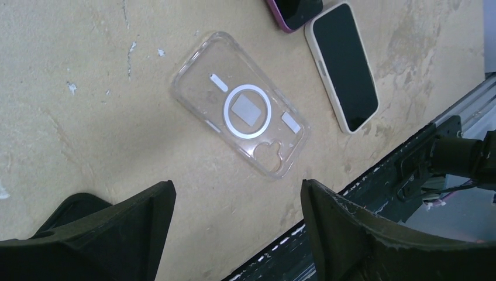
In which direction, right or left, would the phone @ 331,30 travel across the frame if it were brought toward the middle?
Left

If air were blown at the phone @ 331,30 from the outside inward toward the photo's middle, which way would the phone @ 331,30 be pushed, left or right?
Left

